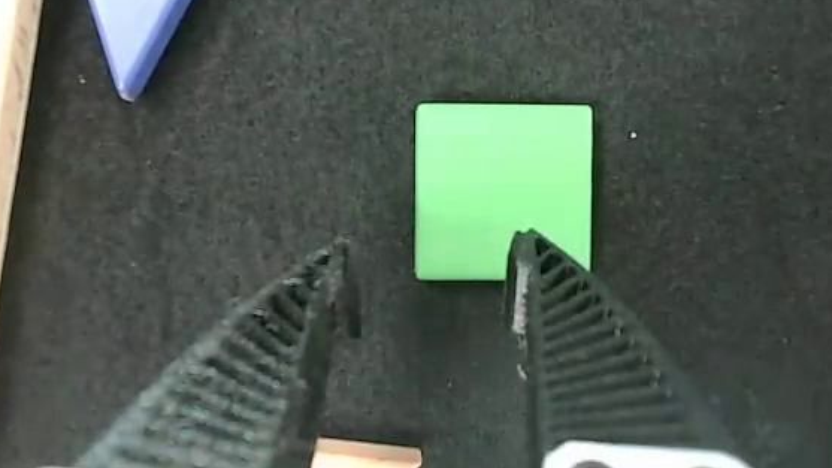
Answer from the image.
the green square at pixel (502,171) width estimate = 1.4 inches
